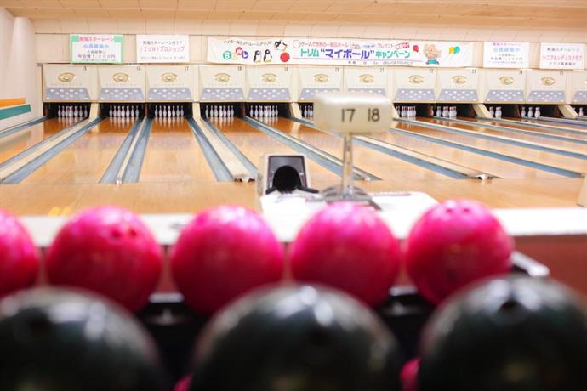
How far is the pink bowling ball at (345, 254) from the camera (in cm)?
95.8
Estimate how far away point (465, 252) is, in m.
1.008
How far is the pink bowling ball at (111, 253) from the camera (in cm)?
91.8
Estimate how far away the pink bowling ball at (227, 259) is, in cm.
94.2
